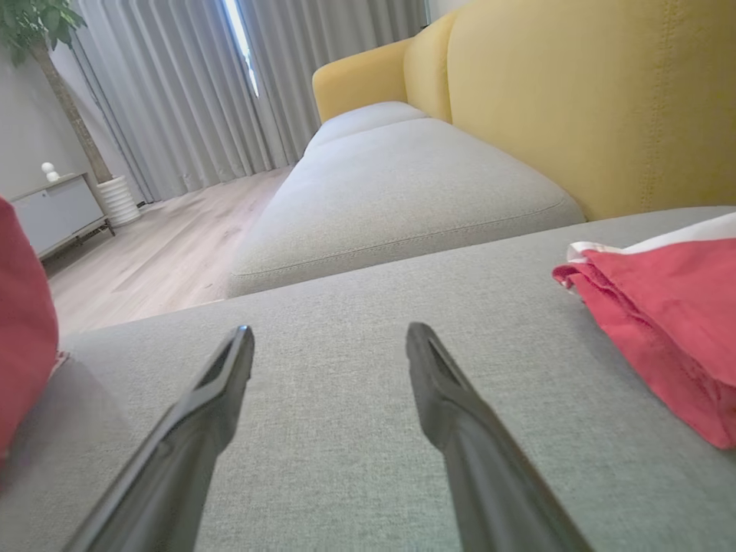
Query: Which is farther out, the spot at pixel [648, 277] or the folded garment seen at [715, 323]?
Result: spot at pixel [648, 277]
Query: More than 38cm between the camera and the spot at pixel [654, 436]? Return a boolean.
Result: False
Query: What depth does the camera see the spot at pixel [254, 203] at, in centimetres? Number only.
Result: 251.8
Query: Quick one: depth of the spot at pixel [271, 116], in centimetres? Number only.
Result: 340.8
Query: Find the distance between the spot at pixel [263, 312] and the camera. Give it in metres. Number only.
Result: 0.349
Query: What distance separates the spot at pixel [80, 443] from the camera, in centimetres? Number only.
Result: 22.9
